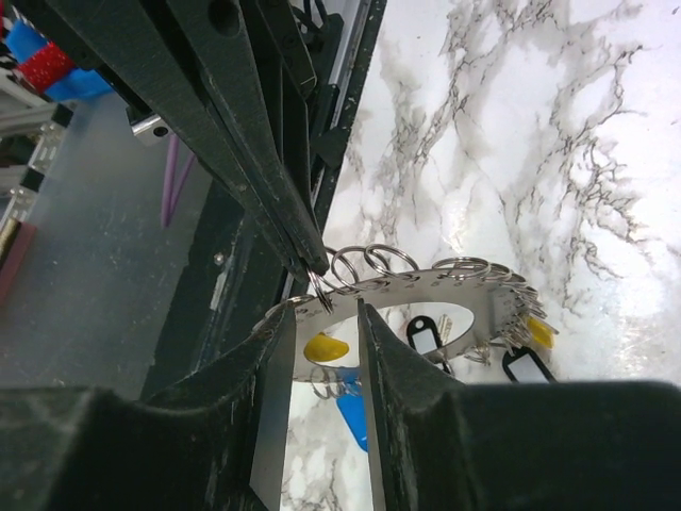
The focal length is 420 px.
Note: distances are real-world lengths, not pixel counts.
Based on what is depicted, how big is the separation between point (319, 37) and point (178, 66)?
37.3 centimetres

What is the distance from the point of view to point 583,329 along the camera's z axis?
0.816 feet

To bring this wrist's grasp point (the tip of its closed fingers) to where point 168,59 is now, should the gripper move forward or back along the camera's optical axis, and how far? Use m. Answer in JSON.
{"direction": "back", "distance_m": 0.036}

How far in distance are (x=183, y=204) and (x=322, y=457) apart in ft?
1.008

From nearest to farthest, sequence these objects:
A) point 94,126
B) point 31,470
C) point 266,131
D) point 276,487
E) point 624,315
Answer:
point 31,470, point 276,487, point 266,131, point 624,315, point 94,126

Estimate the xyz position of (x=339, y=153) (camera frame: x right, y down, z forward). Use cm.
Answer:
(-0.3, -9.6, 38.7)

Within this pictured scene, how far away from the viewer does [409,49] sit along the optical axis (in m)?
0.390

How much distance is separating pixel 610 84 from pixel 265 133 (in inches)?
11.15

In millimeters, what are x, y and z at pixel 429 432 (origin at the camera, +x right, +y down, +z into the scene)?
(9, 18, 43)

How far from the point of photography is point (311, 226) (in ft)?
0.466

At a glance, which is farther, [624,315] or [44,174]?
[44,174]

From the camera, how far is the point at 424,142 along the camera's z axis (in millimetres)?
347

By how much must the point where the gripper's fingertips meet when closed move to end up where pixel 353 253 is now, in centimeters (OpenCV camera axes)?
(1.5, -2.3, 19.4)

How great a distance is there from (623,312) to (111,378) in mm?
448

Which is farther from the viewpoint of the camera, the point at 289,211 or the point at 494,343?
the point at 494,343

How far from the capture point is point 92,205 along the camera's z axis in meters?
0.554

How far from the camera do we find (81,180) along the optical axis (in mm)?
591

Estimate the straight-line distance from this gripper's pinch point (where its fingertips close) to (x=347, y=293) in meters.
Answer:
0.012

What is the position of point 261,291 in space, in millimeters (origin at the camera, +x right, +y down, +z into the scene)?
(-73, 30, 373)

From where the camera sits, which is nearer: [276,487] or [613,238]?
[276,487]

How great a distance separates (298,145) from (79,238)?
496mm

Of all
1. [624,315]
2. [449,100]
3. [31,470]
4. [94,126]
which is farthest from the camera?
[94,126]

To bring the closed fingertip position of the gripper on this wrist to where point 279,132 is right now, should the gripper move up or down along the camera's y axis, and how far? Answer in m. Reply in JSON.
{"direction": "up", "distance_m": 0.061}

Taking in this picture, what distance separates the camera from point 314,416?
1.014 ft

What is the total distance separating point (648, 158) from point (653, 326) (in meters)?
0.109

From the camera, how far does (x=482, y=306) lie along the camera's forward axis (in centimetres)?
19.5

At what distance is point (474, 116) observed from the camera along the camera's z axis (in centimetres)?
33.4
